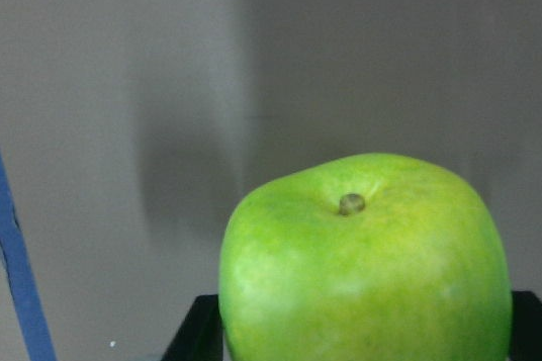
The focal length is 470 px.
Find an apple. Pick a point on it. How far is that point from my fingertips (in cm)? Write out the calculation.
Where the fingertips would meet: pixel (361, 303), depth ~ 16.0 cm
Apple: pixel (364, 265), depth ~ 11.6 cm
Ahead = object depth - fingertip depth = 11.6 - 16.0 = -4.4 cm
Right of the fingertips ~ -0.3 cm
Down from the fingertips ~ -2.5 cm
Total distance = sqrt(ahead**2 + right**2 + down**2) = sqrt((-4.4)**2 + (-0.3)**2 + (-2.5)**2) = 5.1 cm
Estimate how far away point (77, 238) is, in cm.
16.3
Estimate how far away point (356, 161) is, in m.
0.148
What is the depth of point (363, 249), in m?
0.119
